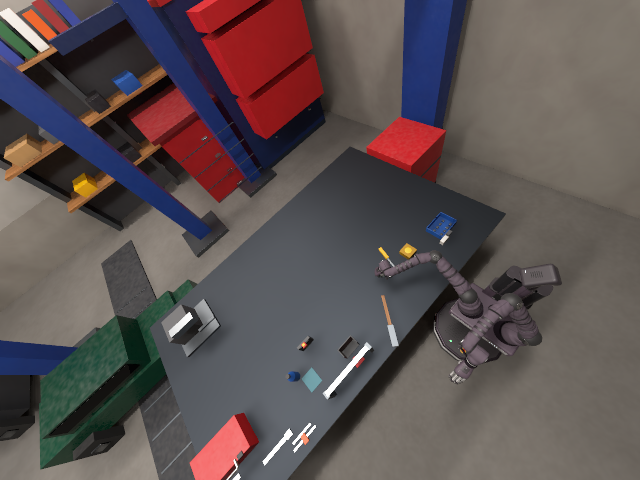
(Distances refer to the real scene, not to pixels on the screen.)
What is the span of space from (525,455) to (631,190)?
283.1 cm

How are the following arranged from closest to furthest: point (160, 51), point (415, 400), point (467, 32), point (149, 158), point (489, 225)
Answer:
1. point (489, 225)
2. point (415, 400)
3. point (467, 32)
4. point (160, 51)
5. point (149, 158)

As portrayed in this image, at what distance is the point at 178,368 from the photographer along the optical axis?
2193mm

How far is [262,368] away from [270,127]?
3.44m

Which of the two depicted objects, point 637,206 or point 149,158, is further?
point 149,158

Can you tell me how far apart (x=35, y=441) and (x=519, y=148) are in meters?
7.49

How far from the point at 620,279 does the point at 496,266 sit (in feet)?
3.41

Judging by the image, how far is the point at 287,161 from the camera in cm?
468.7

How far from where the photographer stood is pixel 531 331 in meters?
1.38

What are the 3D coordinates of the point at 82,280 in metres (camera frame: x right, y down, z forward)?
(-4.708, 0.803, 4.551)

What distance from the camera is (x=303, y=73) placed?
3628 millimetres

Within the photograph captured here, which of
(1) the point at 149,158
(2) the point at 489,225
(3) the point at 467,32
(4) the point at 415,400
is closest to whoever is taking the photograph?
(2) the point at 489,225

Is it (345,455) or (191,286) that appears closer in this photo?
(345,455)

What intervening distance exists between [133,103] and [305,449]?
19.356 ft

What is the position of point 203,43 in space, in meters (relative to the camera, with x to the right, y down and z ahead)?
(-1.511, -2.549, 2.978)

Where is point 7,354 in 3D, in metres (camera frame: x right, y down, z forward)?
(-3.767, 1.380, 2.767)

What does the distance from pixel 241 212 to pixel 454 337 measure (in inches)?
147.90

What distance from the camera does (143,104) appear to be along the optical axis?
4.19 metres

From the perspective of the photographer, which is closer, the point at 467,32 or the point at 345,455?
the point at 345,455

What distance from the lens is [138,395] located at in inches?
109.59

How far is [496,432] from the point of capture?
2.01 meters

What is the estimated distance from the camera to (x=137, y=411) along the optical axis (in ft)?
9.70

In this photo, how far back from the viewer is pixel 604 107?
6.992 feet
